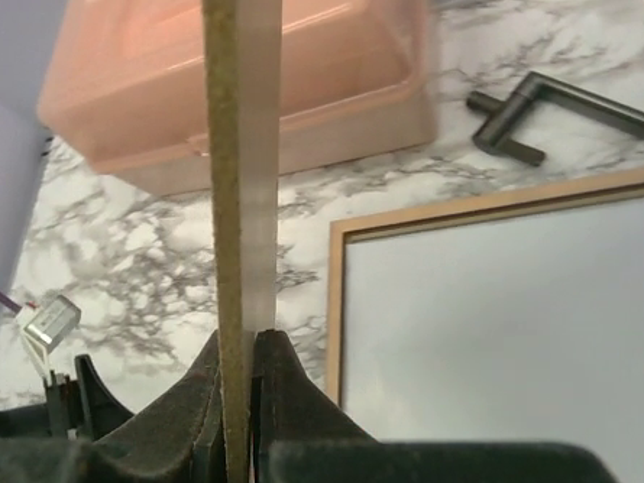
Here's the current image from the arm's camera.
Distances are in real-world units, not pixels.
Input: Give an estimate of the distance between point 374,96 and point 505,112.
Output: 13.7 cm
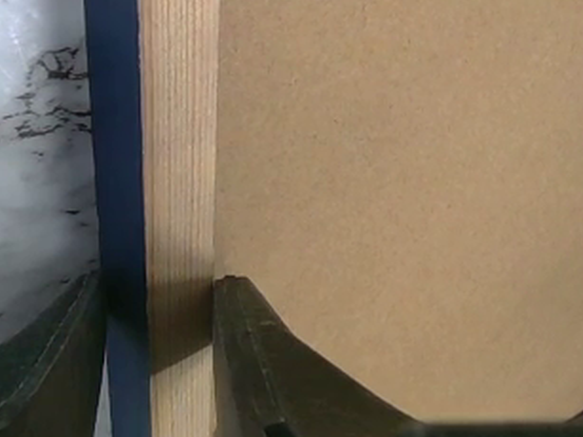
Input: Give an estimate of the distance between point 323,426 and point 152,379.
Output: 7.6 cm
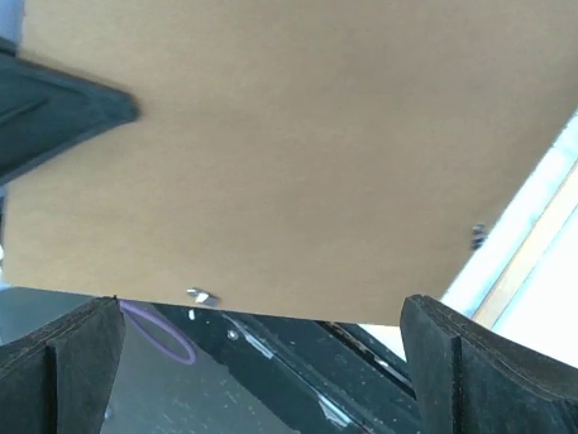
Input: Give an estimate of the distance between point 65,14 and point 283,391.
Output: 39.7 cm
